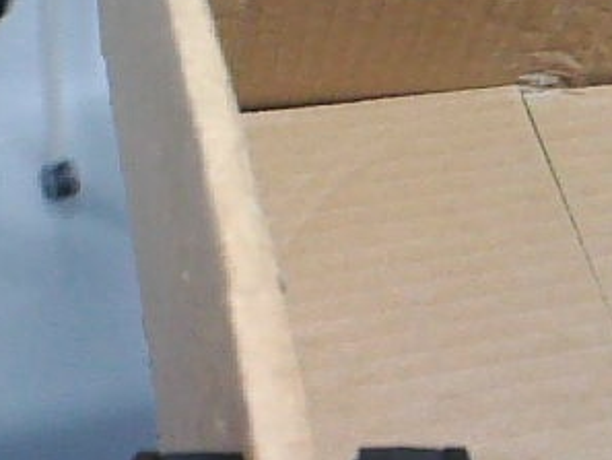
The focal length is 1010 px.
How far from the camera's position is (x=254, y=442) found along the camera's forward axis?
3.91 inches

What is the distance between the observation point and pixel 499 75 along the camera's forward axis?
0.35 meters

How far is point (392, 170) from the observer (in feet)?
1.18

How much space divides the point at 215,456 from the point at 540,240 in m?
0.26

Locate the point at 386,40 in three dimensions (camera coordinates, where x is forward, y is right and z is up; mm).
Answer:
(337, 27, 63)

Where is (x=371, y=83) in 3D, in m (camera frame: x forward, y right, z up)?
(0.356, 0.023, 0.051)

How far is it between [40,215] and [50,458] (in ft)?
1.14

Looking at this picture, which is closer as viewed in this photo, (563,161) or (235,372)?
(235,372)

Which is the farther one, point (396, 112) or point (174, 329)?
point (396, 112)

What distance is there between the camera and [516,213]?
352mm

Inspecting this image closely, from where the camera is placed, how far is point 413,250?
0.34 meters

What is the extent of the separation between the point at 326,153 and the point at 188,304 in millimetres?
226

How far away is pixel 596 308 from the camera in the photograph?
1.113ft

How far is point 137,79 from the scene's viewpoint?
17.1 centimetres

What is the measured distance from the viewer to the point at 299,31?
0.33m

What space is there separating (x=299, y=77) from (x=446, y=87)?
0.05 metres

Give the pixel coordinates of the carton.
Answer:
[573,353]

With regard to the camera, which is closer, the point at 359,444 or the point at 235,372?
the point at 235,372
